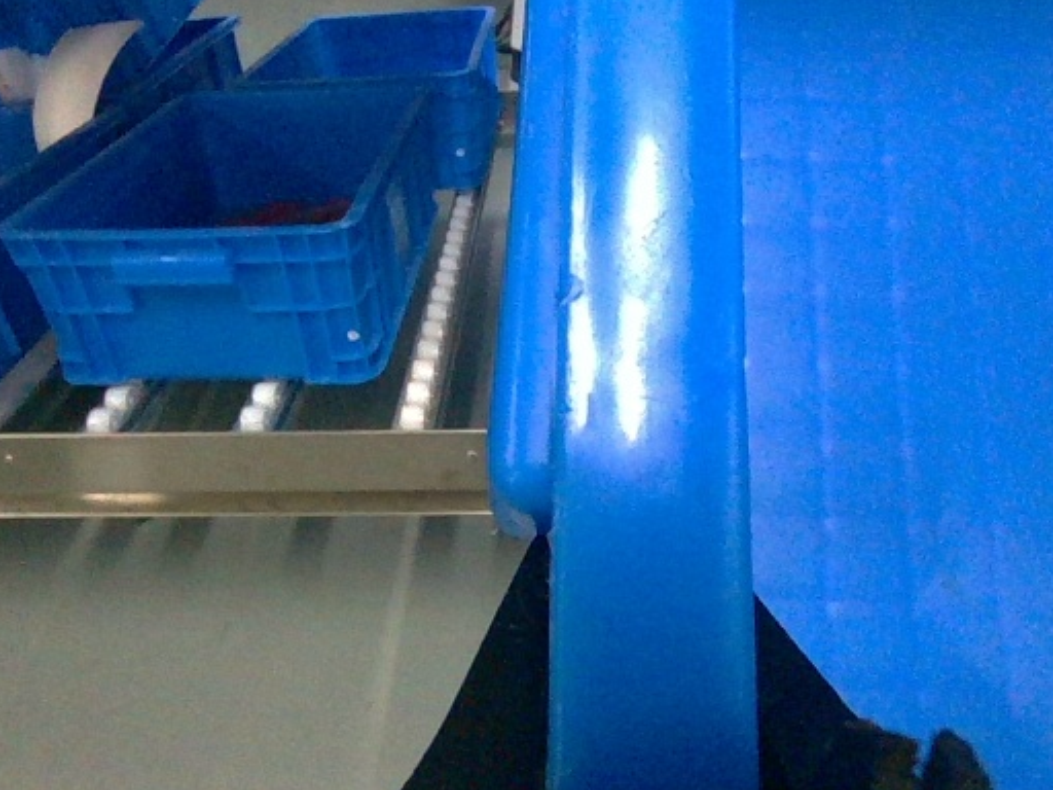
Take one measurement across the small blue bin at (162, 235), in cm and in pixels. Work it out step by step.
Physical size: about 41.9 cm
Edge pixels: (1, 235), (428, 235)
Size in pixels = 428 - 1 = 427 px
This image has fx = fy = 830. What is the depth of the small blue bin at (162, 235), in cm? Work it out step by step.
Distance = focal length * physical size / size in pixels = 830 * 41.9 / 427 = 81.4 cm
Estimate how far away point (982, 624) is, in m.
0.211
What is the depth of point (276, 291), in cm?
73.6
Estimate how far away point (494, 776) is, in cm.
6.4
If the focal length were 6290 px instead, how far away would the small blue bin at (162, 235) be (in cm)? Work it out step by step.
Distance = focal length * physical size / size in pixels = 6290 * 41.9 / 427 = 617.2 cm
